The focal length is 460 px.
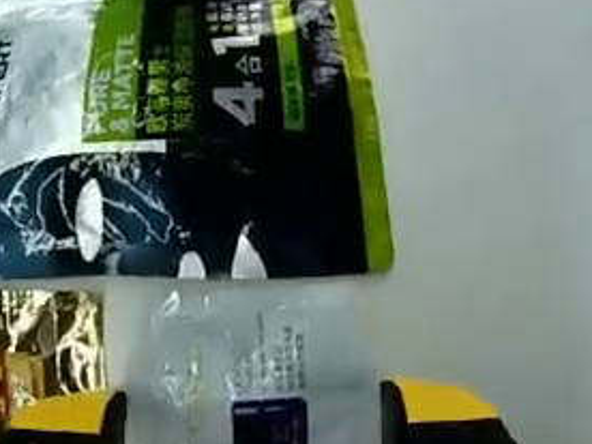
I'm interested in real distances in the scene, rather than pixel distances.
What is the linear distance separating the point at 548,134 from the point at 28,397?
0.21 meters

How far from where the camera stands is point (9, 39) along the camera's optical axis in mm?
139

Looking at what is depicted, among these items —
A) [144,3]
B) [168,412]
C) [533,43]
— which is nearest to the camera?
[168,412]

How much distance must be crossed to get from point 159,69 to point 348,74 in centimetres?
6.4

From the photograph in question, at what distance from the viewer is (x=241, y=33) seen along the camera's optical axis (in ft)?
0.48

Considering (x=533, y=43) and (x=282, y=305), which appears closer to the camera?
(x=282, y=305)

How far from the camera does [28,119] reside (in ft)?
0.43

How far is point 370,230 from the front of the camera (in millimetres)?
142

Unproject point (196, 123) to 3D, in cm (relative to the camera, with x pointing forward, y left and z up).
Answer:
(13.9, 3.1, 3.1)

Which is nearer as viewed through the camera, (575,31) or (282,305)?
(282,305)

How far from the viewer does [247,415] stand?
12.7 cm

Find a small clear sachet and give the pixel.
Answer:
(260,395)

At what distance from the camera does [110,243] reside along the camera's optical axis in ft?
0.43

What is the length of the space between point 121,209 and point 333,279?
0.07 m

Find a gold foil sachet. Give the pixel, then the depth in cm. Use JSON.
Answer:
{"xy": [18, 352], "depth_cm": 12.1}

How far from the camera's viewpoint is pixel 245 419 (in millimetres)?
126

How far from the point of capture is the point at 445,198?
0.15 m

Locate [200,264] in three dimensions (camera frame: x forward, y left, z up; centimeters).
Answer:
(13.2, 2.8, -1.3)

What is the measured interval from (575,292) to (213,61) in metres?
0.16
